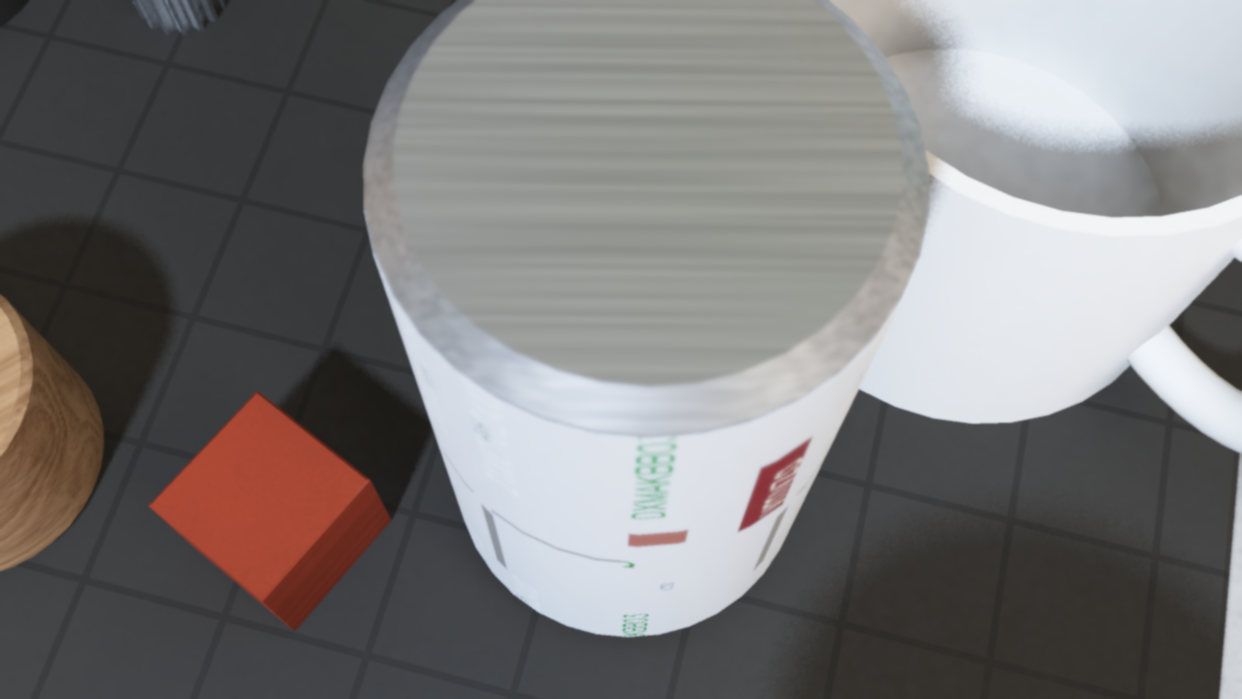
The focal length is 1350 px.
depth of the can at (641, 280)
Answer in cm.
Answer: About 14.8 cm
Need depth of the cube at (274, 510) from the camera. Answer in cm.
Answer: About 23.5 cm
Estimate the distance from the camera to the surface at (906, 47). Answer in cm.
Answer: About 29.9 cm
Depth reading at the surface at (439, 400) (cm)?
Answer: About 16.9 cm
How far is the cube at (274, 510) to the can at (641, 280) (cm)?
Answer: About 11.3 cm
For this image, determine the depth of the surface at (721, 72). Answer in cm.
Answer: About 15.8 cm
